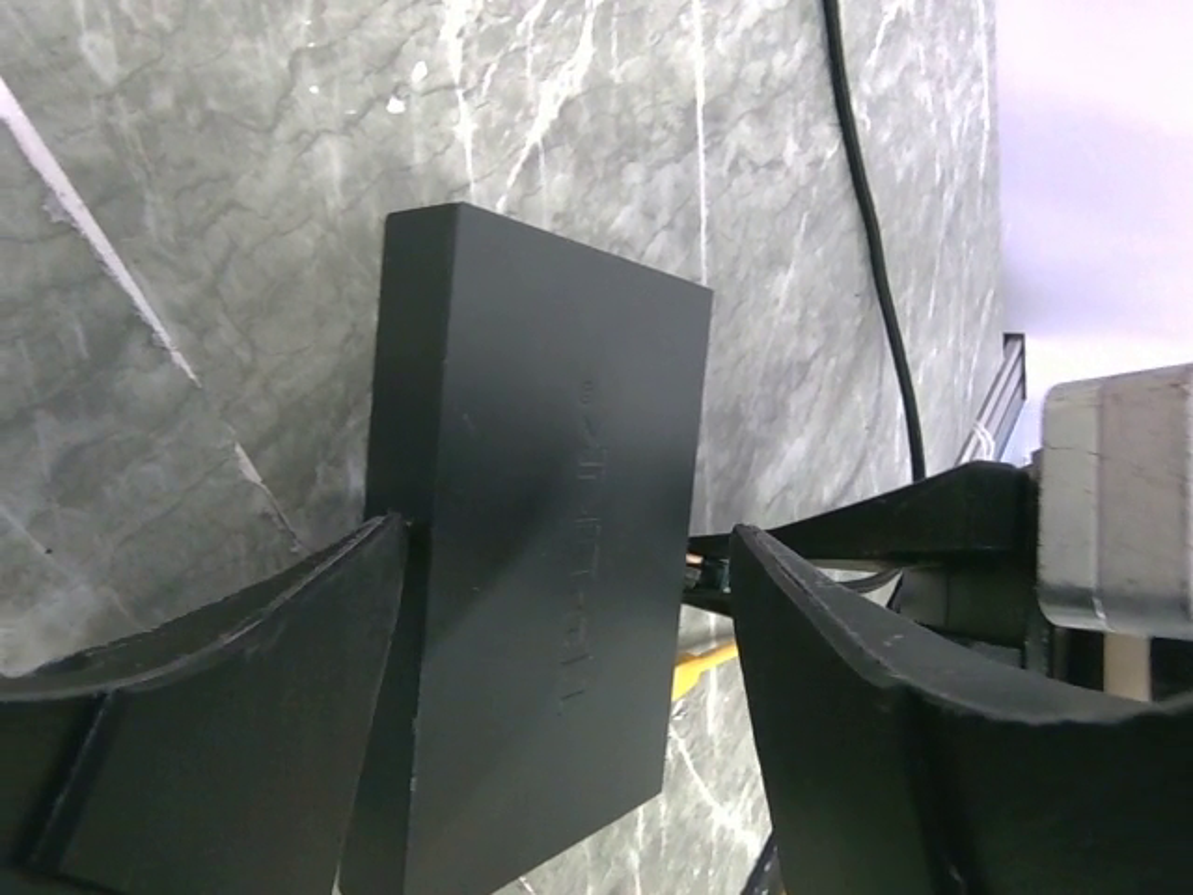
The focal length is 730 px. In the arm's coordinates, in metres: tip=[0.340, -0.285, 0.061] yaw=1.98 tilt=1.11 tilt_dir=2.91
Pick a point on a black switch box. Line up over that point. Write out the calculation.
Black switch box: pixel (541, 371)
Spot straight below the gripper: (499, 526)
Error right in the image ≈ 0.012 m
Error up in the image ≈ 0.035 m
Image right, in the arm's axes = (cos(yaw), sin(yaw)) = (cos(1.98), sin(1.98)) = (-0.398, 0.917)
Image up, in the arm's axes = (-sin(yaw), cos(yaw)) = (-0.917, -0.398)
Move = error right · image right + error up · image up = 0.012 · (-0.398, 0.917) + 0.035 · (-0.917, -0.398) = (-0.037, -0.003) m
New position = tip + move = (0.340, -0.285) + (-0.037, -0.003) = (0.303, -0.288) m
Distance to move = √((-0.037)² + (-0.003)²) = 0.037 m
Already lined up (within 0.02 m)? 0.037 ≥ 0.02, so no
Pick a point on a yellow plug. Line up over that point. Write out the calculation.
Yellow plug: pixel (690, 670)
Spot straight below the gripper: (499, 526)
Error right in the image ≈ 0.120 m
Error up in the image ≈ -0.074 m
Image right, in the arm's axes = (cos(yaw), sin(yaw)) = (cos(1.98), sin(1.98)) = (-0.398, 0.917)
Image up, in the arm's axes = (-sin(yaw), cos(yaw)) = (-0.917, -0.398)
Move = error right · image right + error up · image up = 0.120 · (-0.398, 0.917) + (-0.074) · (-0.917, -0.398) = (0.020, 0.139) m
New position = tip + move = (0.340, -0.285) + (0.020, 0.139) = (0.360, -0.146) m
Distance to move = √(0.020² + 0.139²) = 0.140 m
Already lined up (within 0.02 m)? 0.140 ≥ 0.02, so no
